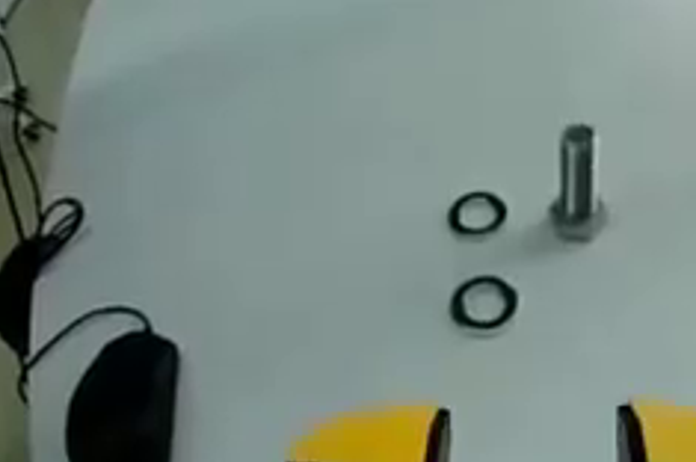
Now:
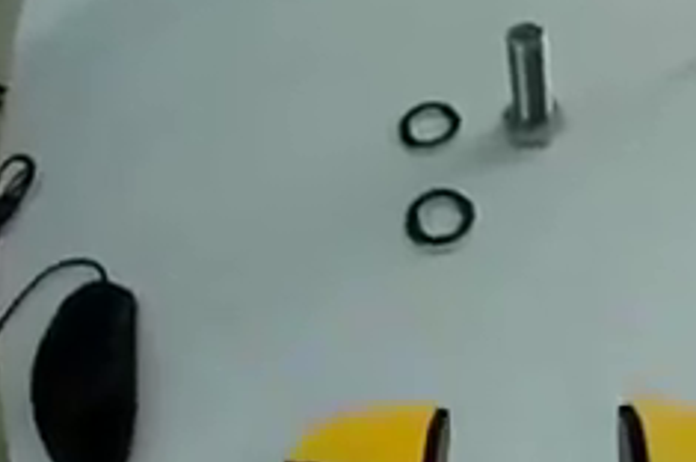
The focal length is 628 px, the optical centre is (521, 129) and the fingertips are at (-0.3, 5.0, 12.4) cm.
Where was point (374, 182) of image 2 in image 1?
[421, 264]
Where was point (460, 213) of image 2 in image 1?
[503, 300]
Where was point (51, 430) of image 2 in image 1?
out of view
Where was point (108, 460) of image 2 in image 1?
out of view
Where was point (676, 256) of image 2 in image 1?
out of view
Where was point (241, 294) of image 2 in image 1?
[284, 358]
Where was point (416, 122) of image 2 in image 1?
[464, 210]
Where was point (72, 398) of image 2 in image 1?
[107, 440]
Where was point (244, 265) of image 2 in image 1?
[289, 331]
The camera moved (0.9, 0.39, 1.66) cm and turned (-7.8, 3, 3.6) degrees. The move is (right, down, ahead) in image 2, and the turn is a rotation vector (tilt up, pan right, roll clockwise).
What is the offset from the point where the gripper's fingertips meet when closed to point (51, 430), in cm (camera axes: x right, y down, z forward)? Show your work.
In image 1: out of view, so can't triangulate
Depth: about 21.2 cm
Right of the camera: about -22.6 cm
Down from the camera: about 14.5 cm
Offset = (right, down, depth) - fingertips = (-22.6, 14.5, 21.2) - (-0.3, 5.0, 12.4) = (-22.3, 9.5, 8.8) cm
Between the fingers? no
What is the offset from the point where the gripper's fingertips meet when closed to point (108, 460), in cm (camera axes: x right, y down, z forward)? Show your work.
In image 1: out of view, so can't triangulate
Depth: about 22.0 cm
Right of the camera: about -19.8 cm
Down from the camera: about 15.8 cm
Offset = (right, down, depth) - fingertips = (-19.8, 15.8, 22.0) - (-0.3, 5.0, 12.4) = (-19.5, 10.8, 9.6) cm
Between the fingers? no
